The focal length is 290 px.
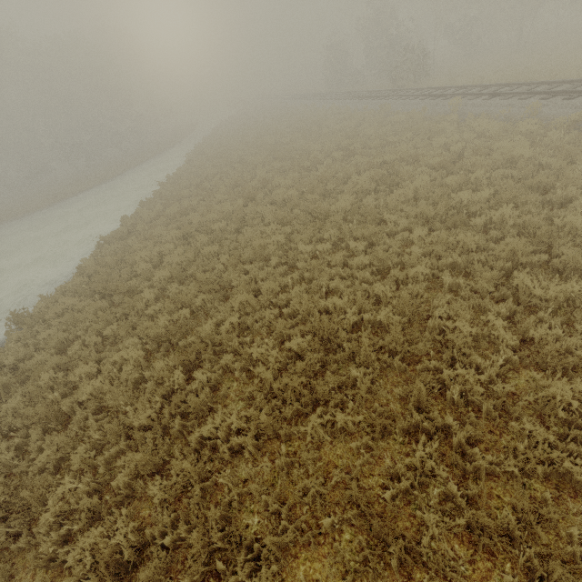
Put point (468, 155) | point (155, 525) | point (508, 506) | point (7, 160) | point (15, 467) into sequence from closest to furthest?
point (508, 506) < point (155, 525) < point (15, 467) < point (468, 155) < point (7, 160)

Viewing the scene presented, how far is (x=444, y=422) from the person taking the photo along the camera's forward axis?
173 inches

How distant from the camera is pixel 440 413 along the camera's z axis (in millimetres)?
4715

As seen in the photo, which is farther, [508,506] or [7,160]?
[7,160]

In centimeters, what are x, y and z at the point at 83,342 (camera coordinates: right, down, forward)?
(-609, 150, 852)

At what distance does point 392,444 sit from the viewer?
4.55 metres

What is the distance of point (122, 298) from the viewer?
393 inches

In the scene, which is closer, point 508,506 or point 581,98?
point 508,506

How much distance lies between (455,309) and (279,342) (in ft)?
12.5

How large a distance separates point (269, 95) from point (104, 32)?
93.7 feet

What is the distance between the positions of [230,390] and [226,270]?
480 centimetres

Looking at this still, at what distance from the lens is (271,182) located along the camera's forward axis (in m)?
15.5

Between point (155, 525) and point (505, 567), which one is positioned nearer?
point (505, 567)

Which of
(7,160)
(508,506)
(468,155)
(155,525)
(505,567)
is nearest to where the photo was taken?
(505,567)

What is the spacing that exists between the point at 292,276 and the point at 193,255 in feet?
13.7

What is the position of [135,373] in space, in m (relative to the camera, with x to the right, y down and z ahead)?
(-3.74, 1.97, 6.98)

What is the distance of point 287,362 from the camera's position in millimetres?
6137

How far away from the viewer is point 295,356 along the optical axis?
6.18 m

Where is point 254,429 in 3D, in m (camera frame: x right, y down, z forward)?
(-0.63, 2.38, 5.00)

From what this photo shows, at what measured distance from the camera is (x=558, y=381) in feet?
12.9

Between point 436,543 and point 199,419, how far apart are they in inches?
169
